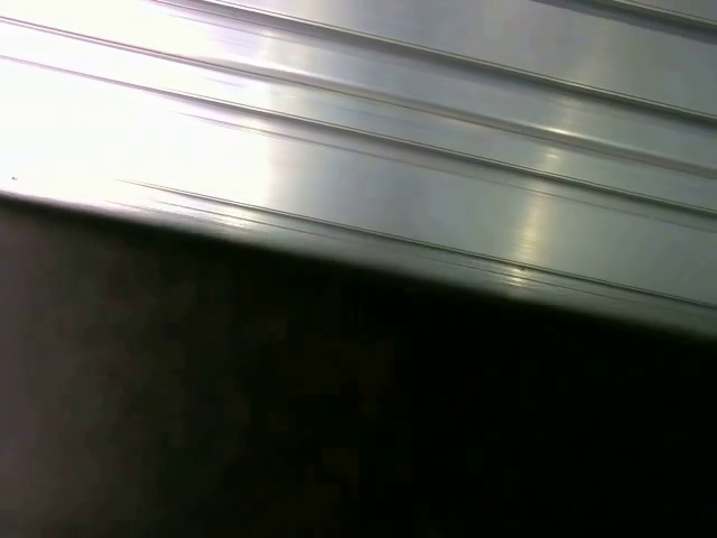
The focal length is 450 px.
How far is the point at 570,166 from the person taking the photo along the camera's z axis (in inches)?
6.75

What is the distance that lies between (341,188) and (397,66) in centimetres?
5.2

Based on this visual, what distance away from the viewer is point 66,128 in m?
0.171

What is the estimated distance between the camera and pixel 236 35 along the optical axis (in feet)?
0.556

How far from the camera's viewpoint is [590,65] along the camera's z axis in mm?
171

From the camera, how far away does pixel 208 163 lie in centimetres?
17.2

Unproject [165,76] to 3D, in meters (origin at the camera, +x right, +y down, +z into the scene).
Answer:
(-0.074, -0.076, 0.169)

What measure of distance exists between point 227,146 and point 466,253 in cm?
10.3

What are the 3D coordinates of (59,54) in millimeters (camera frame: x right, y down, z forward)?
(-114, -85, 169)

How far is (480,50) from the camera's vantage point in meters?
0.170

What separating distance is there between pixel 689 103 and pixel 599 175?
4.5cm

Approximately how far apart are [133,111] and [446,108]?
0.121 metres

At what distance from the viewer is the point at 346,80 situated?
0.171 m

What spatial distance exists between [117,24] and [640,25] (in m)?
0.202

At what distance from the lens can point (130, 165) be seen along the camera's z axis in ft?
0.564

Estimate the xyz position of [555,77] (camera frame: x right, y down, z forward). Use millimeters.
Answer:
(77, -77, 171)

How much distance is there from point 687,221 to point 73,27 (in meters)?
0.251

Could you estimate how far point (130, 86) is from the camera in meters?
0.169
